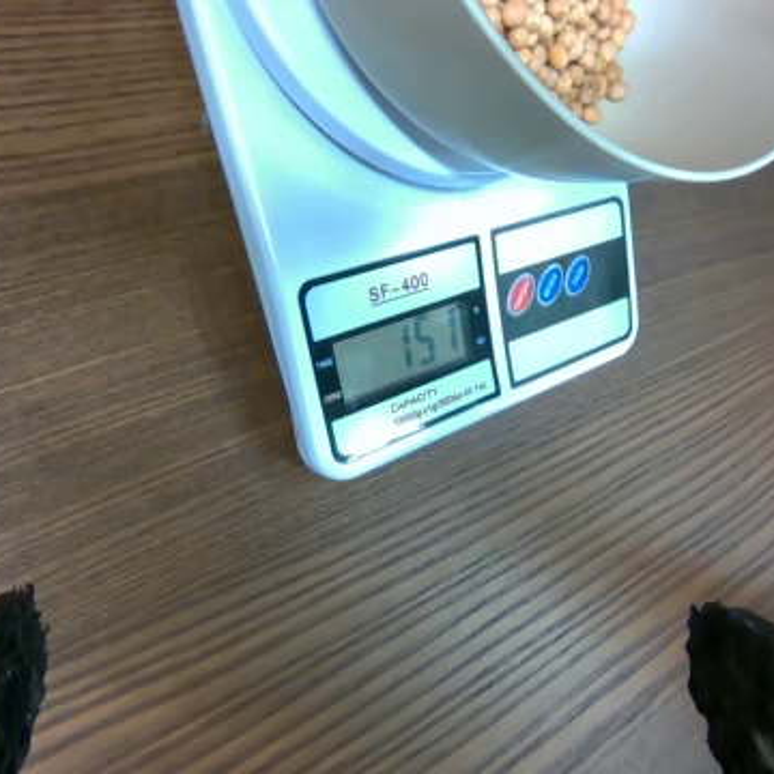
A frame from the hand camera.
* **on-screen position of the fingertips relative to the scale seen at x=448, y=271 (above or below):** Below
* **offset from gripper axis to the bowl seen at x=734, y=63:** Right: 102 mm, then up: 69 mm
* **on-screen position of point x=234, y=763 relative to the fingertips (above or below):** Below
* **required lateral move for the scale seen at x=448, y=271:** Right
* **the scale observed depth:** 219 mm
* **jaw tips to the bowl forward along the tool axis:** 152 mm
